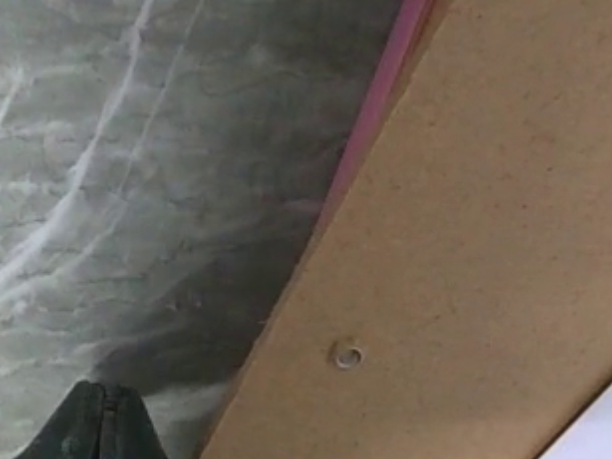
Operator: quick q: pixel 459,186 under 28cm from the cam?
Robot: yes
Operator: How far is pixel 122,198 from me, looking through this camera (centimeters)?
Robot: approx. 13.1cm
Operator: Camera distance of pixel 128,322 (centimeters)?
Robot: approx. 14.4cm
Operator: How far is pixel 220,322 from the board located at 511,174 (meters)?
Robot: approx. 0.053m
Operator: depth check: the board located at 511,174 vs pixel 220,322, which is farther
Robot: pixel 220,322
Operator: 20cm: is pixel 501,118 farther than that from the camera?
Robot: no
